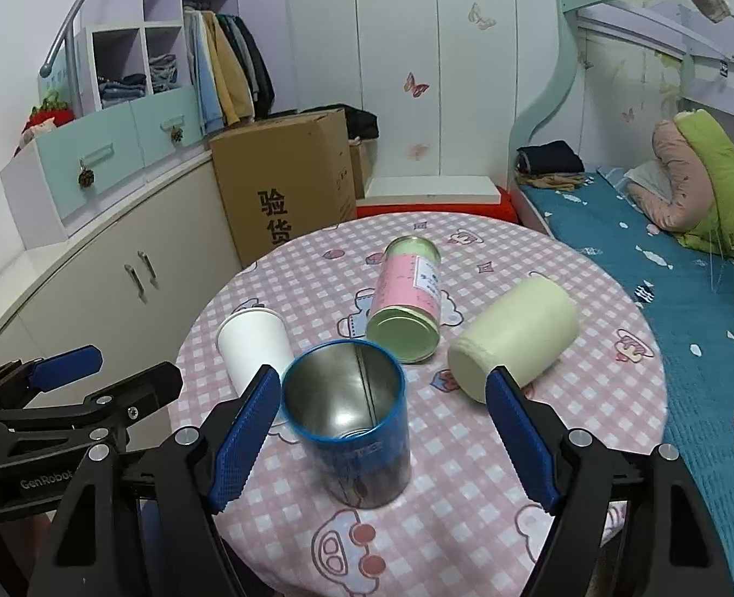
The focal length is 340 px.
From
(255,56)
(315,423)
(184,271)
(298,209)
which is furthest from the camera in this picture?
(255,56)

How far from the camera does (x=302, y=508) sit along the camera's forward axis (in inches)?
8.16

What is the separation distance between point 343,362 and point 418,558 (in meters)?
0.144

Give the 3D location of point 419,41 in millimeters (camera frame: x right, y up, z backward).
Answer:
(237, 1223, -1242)

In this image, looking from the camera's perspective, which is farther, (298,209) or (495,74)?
(495,74)

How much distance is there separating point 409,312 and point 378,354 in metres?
0.109

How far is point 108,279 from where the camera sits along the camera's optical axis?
662 millimetres

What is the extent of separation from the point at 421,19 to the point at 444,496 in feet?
5.763

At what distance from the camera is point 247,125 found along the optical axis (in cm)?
112.0

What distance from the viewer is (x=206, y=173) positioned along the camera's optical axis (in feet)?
3.418

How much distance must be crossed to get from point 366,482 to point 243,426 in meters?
0.115

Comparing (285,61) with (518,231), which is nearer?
(518,231)

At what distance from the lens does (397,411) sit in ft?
0.490

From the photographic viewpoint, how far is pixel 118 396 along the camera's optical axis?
9.8 centimetres

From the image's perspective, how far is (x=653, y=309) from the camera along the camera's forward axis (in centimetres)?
66.0

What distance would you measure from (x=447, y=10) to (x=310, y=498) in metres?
1.799

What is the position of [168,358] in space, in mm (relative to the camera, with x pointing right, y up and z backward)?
(-620, -192, -904)

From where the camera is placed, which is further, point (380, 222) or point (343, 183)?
point (343, 183)

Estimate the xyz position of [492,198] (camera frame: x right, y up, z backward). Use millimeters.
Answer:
(563, 448, -1388)

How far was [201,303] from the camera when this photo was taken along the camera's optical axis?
1.081 meters

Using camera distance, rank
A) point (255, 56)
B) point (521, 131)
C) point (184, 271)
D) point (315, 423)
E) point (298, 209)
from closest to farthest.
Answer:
point (315, 423), point (184, 271), point (298, 209), point (255, 56), point (521, 131)

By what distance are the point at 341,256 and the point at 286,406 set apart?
1.141 ft

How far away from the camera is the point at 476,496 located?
20.0cm
